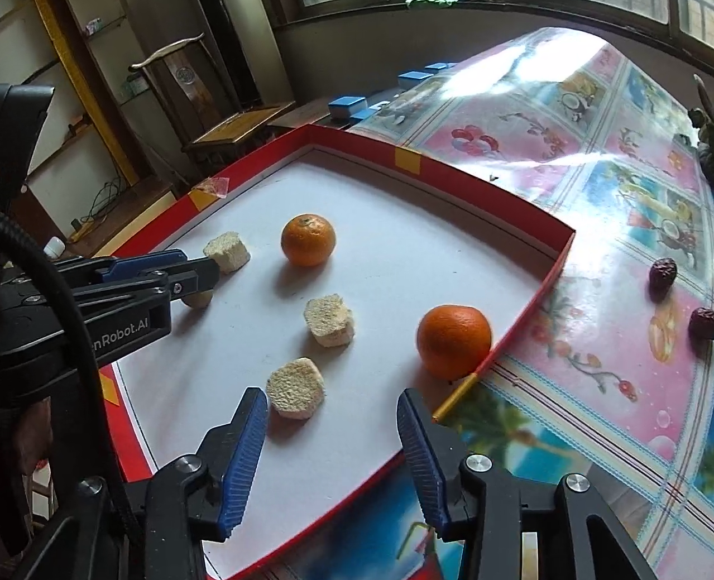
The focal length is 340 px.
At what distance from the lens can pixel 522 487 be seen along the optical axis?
6.9 cm

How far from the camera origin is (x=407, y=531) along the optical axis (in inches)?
4.55

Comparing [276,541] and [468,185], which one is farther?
[468,185]

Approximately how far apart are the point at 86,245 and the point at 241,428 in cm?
185.3

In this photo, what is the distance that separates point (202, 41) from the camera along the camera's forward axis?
49.18 inches

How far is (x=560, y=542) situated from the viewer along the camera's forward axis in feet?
0.167

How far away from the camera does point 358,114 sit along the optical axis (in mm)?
364

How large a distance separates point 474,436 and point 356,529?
66 millimetres

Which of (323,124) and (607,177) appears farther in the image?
(323,124)

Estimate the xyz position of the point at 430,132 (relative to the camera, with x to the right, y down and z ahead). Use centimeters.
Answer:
(7.3, -15.2, 30.4)

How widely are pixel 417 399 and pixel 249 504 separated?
0.095 m

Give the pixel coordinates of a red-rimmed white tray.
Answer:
(556, 263)

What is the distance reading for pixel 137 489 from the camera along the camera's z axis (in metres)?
0.057

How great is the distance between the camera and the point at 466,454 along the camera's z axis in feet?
0.262

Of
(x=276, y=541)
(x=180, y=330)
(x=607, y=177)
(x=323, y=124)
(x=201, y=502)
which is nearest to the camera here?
(x=201, y=502)

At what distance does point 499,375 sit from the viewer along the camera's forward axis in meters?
0.155

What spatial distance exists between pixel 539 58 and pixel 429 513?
499 mm

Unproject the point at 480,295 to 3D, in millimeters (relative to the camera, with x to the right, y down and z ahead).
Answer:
(69, 2, 183)

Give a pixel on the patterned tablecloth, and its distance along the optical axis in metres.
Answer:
(603, 350), 0.150 metres
